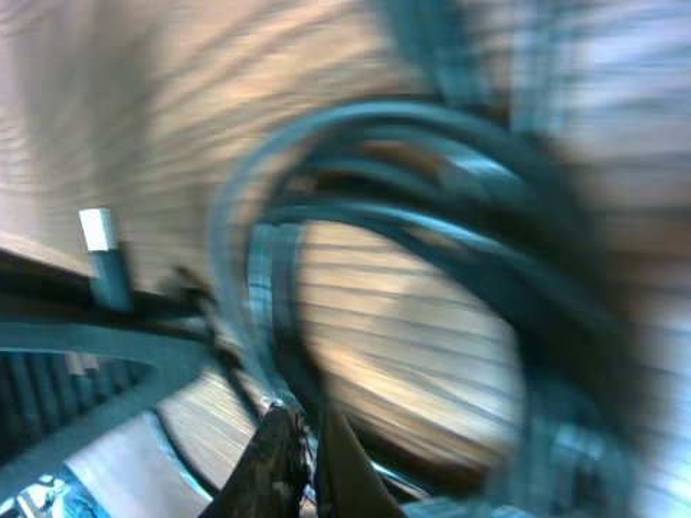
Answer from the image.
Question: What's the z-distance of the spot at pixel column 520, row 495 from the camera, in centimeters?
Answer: 11.4 cm.

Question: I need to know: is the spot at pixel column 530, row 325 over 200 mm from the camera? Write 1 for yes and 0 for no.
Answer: 0

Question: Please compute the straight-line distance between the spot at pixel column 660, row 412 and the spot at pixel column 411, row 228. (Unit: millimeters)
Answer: 59 mm.

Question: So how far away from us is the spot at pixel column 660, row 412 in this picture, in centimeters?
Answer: 9.0 cm.

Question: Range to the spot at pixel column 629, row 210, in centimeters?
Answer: 8.1 cm.

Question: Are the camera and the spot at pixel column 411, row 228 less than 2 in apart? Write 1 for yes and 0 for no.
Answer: 0

